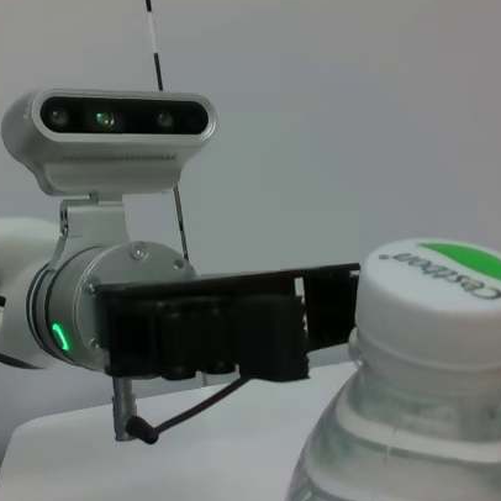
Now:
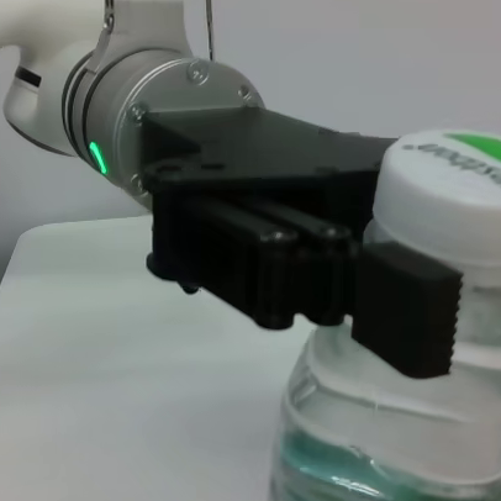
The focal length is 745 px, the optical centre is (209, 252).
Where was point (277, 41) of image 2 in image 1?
[242, 227]
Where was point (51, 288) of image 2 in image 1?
[46, 478]
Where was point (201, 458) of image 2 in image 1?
out of view
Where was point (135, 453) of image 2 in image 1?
out of view
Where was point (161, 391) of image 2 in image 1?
out of view
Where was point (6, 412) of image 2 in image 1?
out of view
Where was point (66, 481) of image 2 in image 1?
out of view
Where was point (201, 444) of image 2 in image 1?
out of view
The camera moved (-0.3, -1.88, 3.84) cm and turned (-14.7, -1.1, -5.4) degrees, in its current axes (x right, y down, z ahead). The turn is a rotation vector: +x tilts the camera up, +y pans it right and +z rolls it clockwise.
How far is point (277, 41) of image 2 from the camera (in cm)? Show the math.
Same point in image 1: (242, 227)
Lens distortion: small
With the camera's turn undone = (242, 227) rotated by (14.7, 1.1, 5.4) degrees = (270, 34)
Shift in x = 270 - 277 = -7 px, too small to triangulate
Depth by eye: about 66.8 cm
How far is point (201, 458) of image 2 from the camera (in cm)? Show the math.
Same point in image 1: out of view, so can't triangulate
Depth by eye: about 41.1 cm
